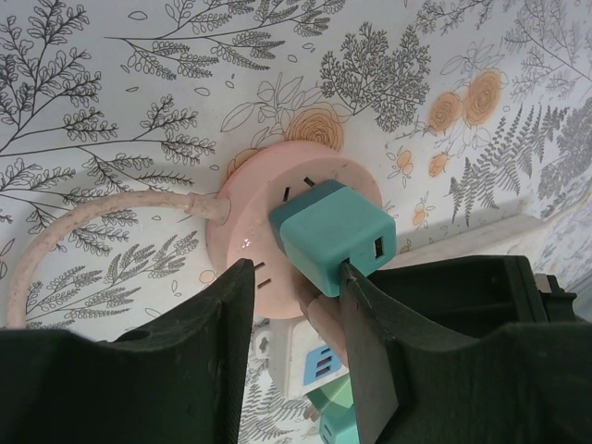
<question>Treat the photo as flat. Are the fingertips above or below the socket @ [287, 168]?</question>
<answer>Below</answer>
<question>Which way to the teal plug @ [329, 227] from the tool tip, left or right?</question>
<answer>Right</answer>
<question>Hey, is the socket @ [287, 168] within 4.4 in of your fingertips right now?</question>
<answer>Yes</answer>
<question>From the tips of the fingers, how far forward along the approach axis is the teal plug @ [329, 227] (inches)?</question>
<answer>0.6 in</answer>
